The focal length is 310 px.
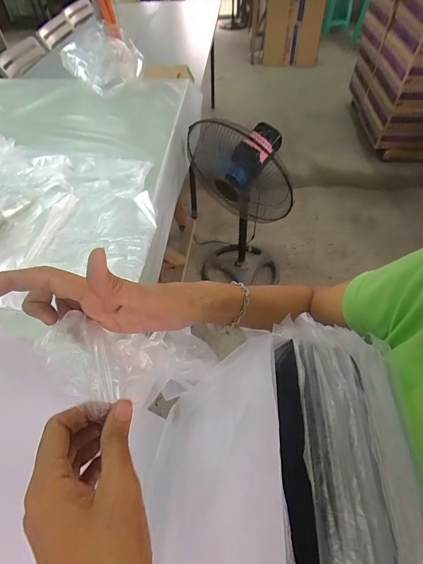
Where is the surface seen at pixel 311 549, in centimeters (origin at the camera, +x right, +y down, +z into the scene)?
(6.6, 17.6, 20.2)

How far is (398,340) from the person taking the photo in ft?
0.868

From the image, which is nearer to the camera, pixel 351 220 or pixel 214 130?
pixel 214 130

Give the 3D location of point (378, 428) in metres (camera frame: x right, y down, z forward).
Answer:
(0.128, 0.113, 0.236)

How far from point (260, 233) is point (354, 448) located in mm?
1391

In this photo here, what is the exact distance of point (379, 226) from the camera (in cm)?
165.7

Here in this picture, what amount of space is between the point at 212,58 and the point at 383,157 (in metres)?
1.281

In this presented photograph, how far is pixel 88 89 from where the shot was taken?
98.0 cm

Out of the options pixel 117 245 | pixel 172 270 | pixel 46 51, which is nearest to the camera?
pixel 117 245

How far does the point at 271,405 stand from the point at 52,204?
598 millimetres

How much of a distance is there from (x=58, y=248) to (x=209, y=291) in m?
0.437

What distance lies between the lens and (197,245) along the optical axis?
5.220 ft

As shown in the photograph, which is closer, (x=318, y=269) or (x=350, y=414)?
(x=350, y=414)

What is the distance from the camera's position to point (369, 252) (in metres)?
1.556

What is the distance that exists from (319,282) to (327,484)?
1.339 m

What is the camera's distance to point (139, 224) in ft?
2.081

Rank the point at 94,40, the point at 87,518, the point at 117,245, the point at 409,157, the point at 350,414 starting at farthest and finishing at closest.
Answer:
the point at 409,157
the point at 94,40
the point at 117,245
the point at 350,414
the point at 87,518

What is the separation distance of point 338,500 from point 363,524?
0.061ft

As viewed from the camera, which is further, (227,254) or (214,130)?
(227,254)

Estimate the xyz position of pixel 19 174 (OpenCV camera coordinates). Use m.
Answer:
(-0.443, -0.247, 0.708)

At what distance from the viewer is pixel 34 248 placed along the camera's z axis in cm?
58.5

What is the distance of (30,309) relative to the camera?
236mm

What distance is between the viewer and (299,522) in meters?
0.209
